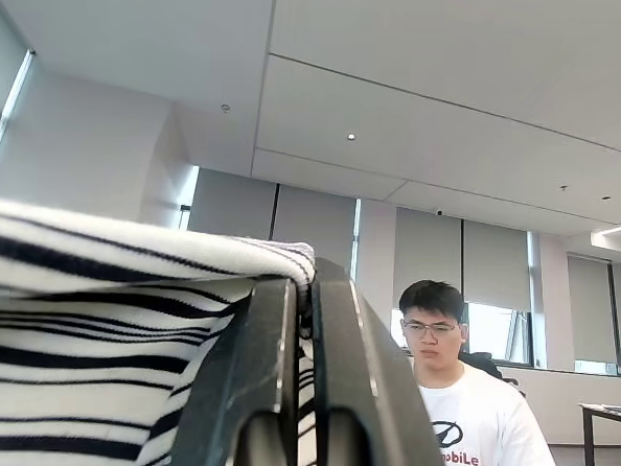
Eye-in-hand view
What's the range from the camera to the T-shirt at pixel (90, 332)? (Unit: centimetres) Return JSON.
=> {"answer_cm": 8.0}
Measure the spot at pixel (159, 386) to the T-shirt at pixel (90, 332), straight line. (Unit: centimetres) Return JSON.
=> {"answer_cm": 2.4}
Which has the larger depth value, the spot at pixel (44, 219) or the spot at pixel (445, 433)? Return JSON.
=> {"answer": "spot at pixel (445, 433)"}
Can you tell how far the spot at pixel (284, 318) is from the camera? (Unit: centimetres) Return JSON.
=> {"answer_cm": 6.8}
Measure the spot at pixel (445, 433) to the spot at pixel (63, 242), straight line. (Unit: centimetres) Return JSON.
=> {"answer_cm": 94.7}
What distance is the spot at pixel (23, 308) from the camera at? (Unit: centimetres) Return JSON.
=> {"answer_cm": 7.5}
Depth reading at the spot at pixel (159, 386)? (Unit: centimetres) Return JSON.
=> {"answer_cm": 8.8}
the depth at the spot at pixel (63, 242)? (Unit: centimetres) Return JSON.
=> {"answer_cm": 7.1}
